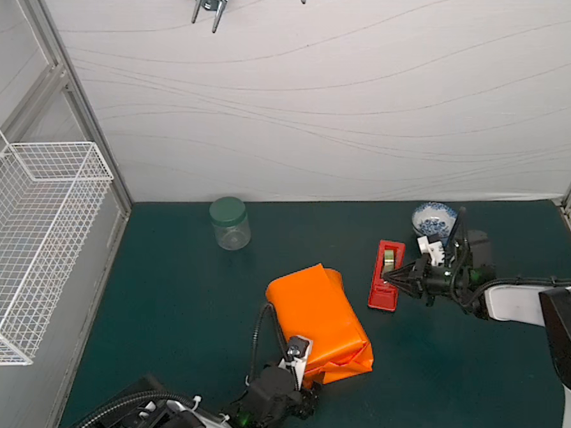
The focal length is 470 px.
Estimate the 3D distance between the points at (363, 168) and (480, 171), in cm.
31.3
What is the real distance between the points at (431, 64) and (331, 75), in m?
0.212
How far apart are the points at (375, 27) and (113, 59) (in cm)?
54.1
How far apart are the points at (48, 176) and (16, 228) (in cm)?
11.6
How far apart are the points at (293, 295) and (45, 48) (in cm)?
68.9
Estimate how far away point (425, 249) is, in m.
0.973
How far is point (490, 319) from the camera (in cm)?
78.0
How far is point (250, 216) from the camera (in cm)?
112.7
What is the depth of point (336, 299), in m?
0.966
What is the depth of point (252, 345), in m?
0.678
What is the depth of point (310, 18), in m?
0.900
